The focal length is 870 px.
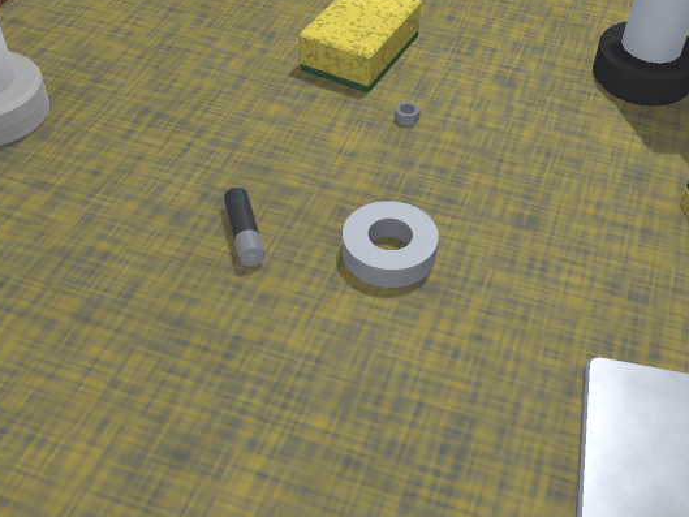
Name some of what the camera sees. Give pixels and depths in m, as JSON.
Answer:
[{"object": "nut", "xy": [407, 113], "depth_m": 0.728}]

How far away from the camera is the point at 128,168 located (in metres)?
0.69

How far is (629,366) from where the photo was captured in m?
0.55

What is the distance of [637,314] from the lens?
1.951ft

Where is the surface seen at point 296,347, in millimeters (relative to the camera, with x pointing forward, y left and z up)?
(574, 31, -58)

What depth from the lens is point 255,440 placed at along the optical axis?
525 mm

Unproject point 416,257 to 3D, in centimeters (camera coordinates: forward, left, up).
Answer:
(60.4, -5.0, 0.1)

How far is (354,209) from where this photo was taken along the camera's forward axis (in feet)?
2.18

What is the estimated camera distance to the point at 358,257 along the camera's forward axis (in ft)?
1.98

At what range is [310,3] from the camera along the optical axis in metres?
0.86

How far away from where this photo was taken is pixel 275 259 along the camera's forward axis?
2.056 ft
